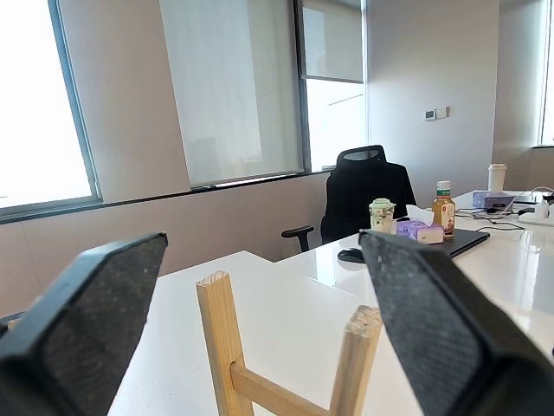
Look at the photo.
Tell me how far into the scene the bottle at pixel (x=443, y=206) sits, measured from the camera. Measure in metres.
Maybe 0.889 m.

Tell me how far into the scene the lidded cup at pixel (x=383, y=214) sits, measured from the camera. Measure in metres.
Maybe 0.986 m.

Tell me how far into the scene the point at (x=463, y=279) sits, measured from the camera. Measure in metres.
Maybe 0.062 m.

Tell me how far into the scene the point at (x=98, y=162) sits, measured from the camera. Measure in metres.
Maybe 1.304 m.

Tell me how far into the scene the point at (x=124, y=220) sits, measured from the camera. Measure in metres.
Maybe 1.368 m.

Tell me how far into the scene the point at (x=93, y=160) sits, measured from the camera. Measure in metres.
Maybe 1.288 m.

